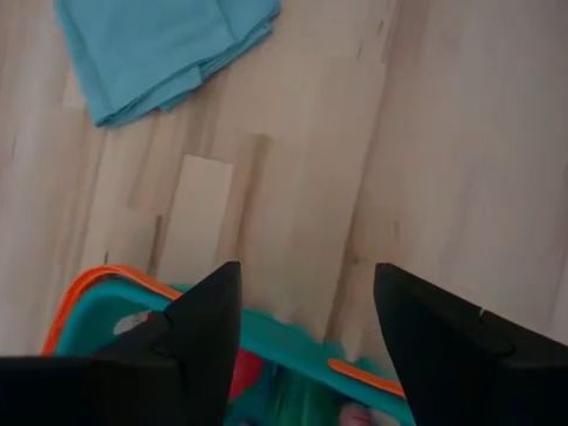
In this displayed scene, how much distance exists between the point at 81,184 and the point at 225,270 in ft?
0.865

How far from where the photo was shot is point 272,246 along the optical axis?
28.4 cm

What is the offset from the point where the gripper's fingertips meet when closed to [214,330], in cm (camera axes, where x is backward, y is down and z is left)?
(3.5, 0.3, 2.1)

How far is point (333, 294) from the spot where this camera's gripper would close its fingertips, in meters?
0.173

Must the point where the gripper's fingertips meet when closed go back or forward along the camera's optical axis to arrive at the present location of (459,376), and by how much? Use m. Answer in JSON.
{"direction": "back", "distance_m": 0.042}

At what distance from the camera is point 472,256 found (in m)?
0.261

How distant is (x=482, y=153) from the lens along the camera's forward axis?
0.261 metres

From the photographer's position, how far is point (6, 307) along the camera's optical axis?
0.321m

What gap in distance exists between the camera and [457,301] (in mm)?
81

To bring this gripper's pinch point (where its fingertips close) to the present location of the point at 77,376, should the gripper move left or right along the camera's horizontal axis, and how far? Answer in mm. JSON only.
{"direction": "left", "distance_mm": 26}

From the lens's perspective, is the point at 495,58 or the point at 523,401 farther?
the point at 495,58

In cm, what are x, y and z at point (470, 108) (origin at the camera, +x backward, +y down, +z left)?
(-26.3, -7.1, -12.6)

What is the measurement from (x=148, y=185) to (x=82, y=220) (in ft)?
0.217

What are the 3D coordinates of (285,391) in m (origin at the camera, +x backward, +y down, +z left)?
(-0.277, 0.130, -0.001)

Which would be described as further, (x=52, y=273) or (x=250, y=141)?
(x=52, y=273)

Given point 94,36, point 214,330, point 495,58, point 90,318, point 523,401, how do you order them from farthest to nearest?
point 94,36, point 495,58, point 90,318, point 214,330, point 523,401

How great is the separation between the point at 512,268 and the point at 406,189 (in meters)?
0.086

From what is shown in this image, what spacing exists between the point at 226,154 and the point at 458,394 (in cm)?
24.7

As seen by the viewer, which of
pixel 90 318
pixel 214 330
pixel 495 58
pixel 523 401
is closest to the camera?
pixel 523 401

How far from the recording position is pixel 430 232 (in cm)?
26.5

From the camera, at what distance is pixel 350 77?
27.6cm

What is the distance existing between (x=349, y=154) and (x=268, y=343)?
150mm

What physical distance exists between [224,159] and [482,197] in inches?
7.25

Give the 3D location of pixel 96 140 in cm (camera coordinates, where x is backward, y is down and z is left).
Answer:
(-30.9, -6.0, 15.4)

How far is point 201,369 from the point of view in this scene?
0.067 m

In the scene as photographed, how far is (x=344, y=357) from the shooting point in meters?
0.273

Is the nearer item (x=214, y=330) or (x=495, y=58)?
(x=214, y=330)
